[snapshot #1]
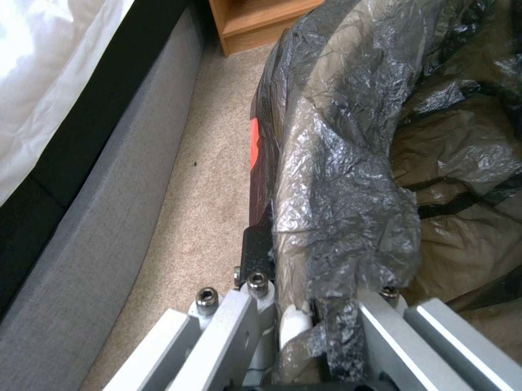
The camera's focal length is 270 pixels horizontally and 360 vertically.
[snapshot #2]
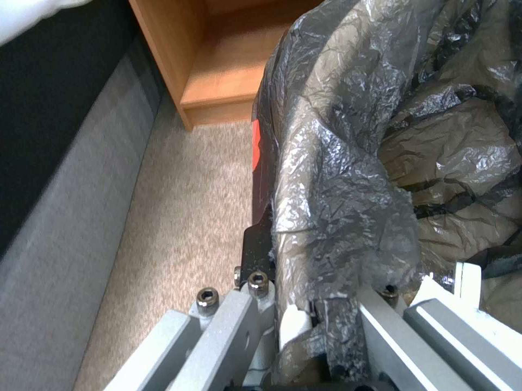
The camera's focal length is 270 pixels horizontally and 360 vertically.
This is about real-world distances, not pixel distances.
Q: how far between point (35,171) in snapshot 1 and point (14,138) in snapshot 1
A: 6.1 centimetres
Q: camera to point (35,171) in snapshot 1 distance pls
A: 42.5 centimetres
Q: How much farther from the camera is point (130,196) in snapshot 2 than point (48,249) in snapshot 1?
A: 15.6 centimetres
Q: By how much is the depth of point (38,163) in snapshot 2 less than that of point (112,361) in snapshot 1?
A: 14.2 centimetres
